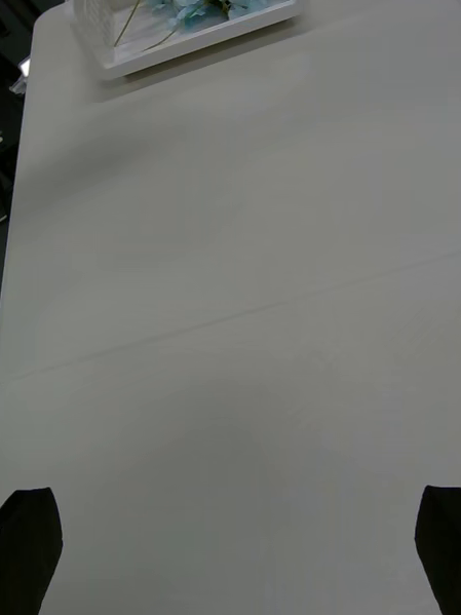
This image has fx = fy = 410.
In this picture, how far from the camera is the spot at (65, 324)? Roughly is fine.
That's 48cm.
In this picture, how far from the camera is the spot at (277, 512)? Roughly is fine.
That's 34cm.
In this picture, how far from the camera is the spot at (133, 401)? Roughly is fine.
That's 42cm.
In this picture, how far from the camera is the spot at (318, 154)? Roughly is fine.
That's 50cm.
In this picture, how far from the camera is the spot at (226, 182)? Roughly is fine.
That's 52cm.
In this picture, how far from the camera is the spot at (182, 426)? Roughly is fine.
That's 39cm.
